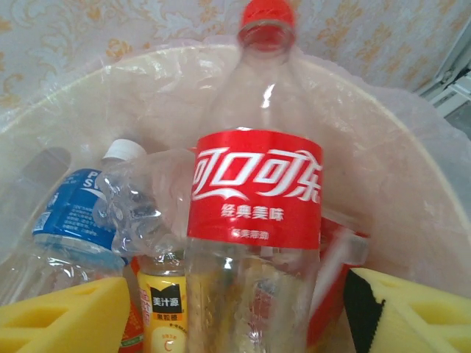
If this photo were flipped upside down, would the yellow-label bottle at (x=163, y=304) appear below the blue-label bottle at (x=70, y=213)?
no

Using screen coordinates where y increases downward, is the dy needed to move a cursor from the yellow-label bottle at (x=163, y=304) to the blue-label bottle at (x=70, y=213) negative or positive?
negative

For someone standing behind the camera and facing the same way, is the blue-label bottle at (x=70, y=213) to their left or right of the yellow-label bottle at (x=163, y=304)?
left

For someone opposite the camera, to bring the blue-label bottle at (x=70, y=213) closer to the yellow-label bottle at (x=163, y=304), should I say move it to your right or left?
left

Because of the bin at (x=390, y=154), which side of the frame is the safe lane, left or right?
left

